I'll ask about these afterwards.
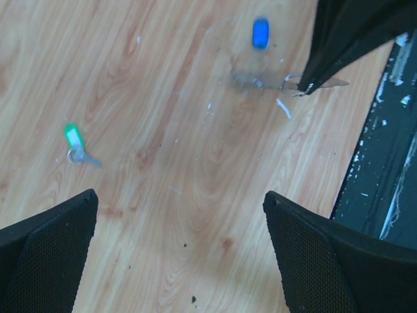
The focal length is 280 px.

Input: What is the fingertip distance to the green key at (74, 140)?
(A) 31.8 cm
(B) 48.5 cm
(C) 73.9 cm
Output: A
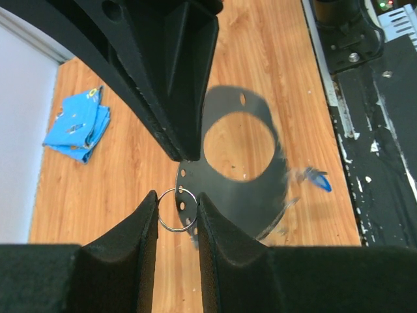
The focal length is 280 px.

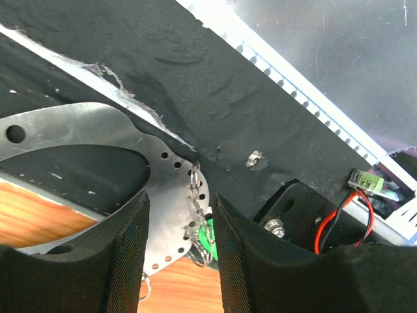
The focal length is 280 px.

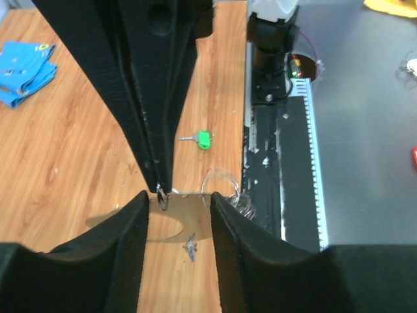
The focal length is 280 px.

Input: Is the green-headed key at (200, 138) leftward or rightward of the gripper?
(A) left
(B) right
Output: B
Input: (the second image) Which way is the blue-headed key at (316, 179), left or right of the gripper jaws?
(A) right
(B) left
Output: A
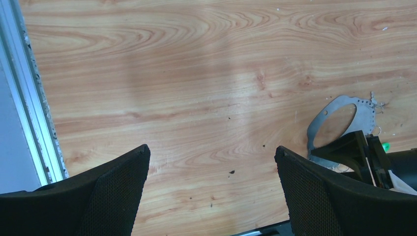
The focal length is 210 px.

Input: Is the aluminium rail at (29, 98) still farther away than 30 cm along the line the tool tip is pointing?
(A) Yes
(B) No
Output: B
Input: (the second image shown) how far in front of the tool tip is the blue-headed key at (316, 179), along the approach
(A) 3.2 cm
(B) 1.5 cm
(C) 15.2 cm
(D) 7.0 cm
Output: C
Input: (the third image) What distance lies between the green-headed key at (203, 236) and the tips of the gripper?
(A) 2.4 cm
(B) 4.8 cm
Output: B
